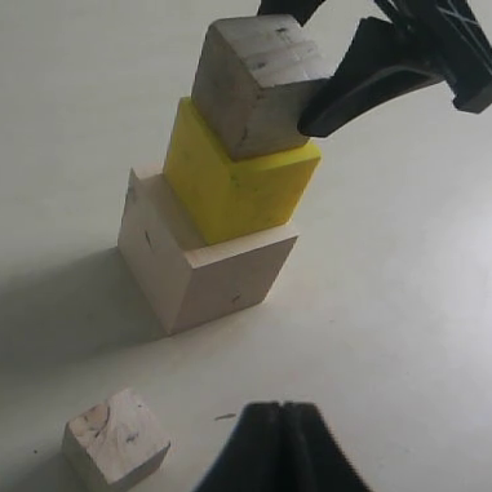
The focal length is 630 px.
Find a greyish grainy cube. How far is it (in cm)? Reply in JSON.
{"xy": [253, 80], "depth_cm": 29.3}
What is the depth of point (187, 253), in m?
0.361
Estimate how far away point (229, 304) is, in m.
0.428
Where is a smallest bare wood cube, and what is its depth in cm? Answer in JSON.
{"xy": [116, 443], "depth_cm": 32.8}
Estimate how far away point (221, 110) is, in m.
0.321
